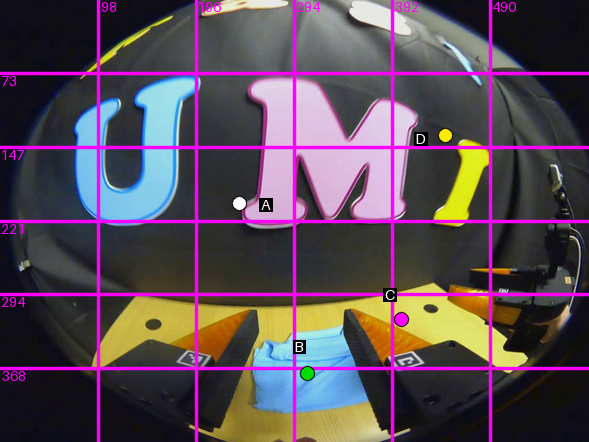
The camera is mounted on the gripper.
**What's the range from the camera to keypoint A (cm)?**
about 33.3 cm

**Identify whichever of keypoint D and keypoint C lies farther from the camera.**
keypoint C

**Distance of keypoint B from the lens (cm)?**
about 33.1 cm

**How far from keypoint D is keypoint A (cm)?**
about 48.6 cm

